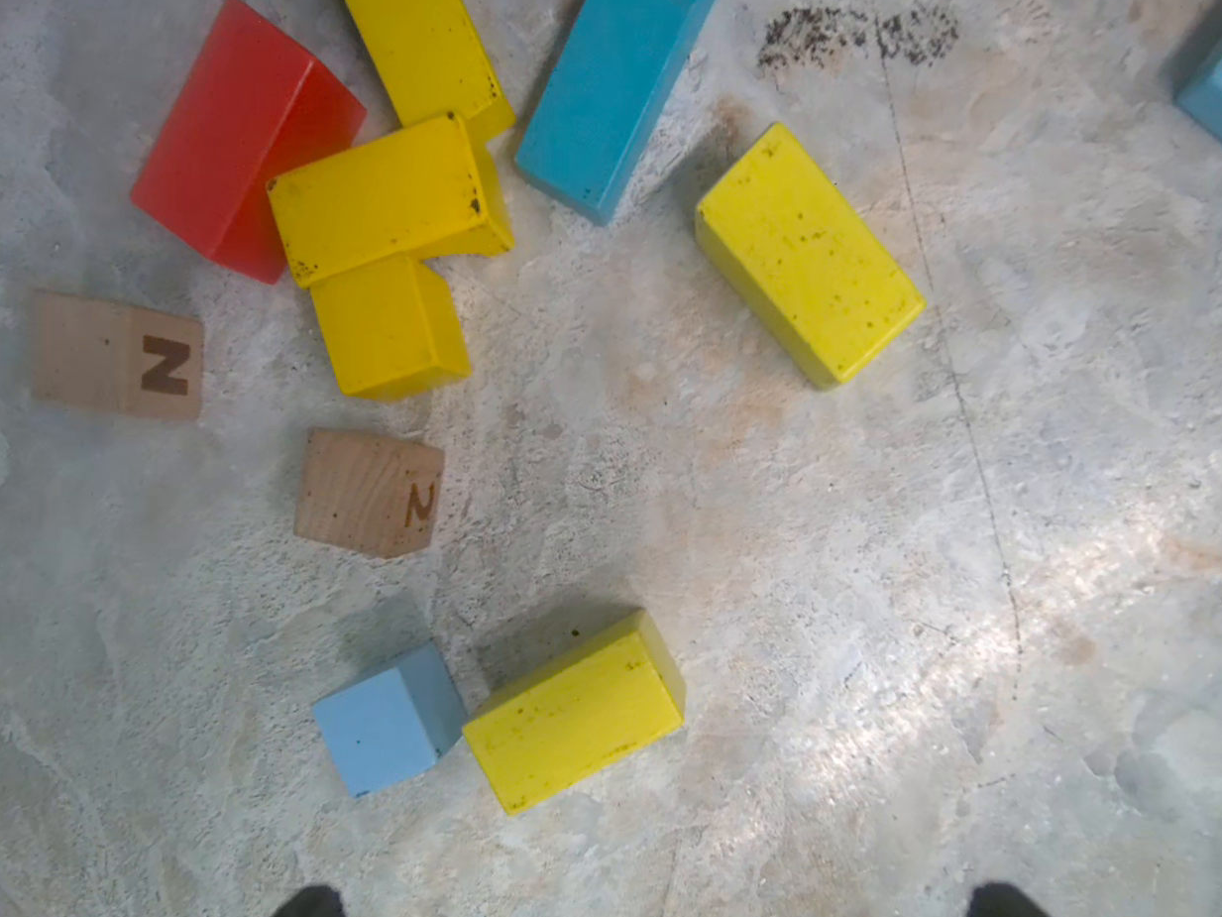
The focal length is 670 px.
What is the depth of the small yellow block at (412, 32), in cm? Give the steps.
Actual size ≈ 2.9 cm
Edges: (370, 52), (465, 8)
Size in the image = √((465 - 370)² + (52 - 8)²) = 105 px
Depth = focal length × actual size / size in the image = 670 × 2.9 / 105 = 18.5 cm
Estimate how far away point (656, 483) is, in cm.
20.8
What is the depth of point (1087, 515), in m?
0.20
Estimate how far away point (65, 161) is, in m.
0.21
